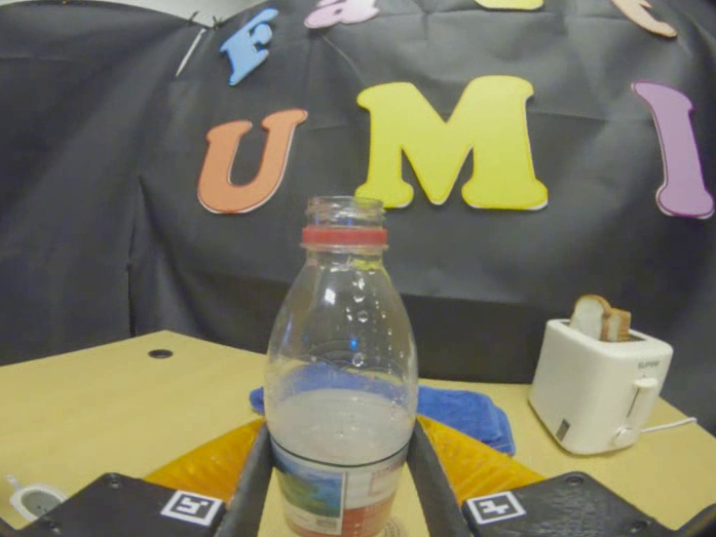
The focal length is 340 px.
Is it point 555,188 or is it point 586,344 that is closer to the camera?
point 586,344

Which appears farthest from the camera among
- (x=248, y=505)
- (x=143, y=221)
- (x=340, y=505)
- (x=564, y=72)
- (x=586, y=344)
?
(x=143, y=221)

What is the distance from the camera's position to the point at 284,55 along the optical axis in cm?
69.7

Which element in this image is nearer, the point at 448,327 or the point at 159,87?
the point at 448,327

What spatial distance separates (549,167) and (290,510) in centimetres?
58.1

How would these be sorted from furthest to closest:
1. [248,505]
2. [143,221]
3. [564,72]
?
[143,221] → [564,72] → [248,505]

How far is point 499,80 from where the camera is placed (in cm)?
48.4

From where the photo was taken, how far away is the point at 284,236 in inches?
24.97

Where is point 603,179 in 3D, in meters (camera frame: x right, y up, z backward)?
(0.404, 0.168, -0.408)

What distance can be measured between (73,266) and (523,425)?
1.161m

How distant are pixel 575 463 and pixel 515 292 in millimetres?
314

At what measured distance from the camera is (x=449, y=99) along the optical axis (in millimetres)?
526

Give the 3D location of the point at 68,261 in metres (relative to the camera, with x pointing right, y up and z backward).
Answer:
(-0.855, 0.031, -0.687)

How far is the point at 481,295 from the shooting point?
19.80 inches

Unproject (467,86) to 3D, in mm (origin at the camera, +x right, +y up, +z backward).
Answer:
(212, 393, -511)

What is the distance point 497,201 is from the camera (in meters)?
0.489

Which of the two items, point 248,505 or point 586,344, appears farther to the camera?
point 586,344

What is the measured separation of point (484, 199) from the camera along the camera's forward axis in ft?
1.635

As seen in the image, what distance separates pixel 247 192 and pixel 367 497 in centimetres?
70.5

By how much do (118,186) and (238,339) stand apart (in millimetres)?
725

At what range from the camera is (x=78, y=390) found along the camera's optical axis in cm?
33.9

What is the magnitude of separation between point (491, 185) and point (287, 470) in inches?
20.67

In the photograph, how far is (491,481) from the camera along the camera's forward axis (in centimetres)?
7.4
